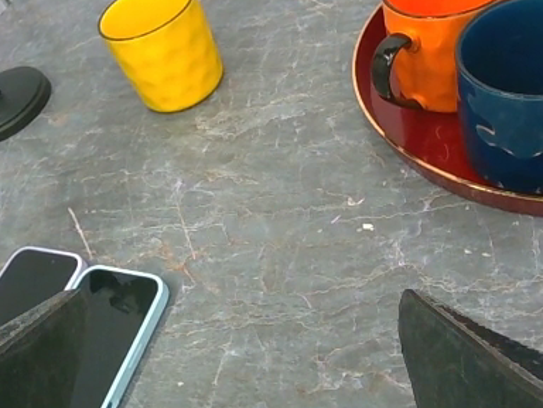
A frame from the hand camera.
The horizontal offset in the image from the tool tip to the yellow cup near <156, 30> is 6.9 cm left.
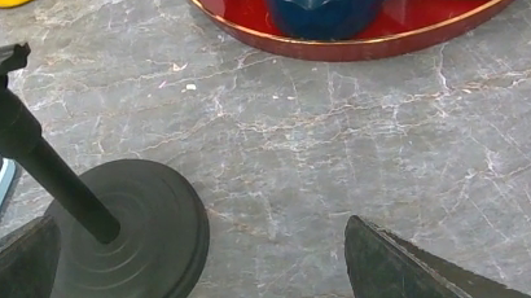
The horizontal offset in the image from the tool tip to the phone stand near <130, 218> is 4.4 cm left.
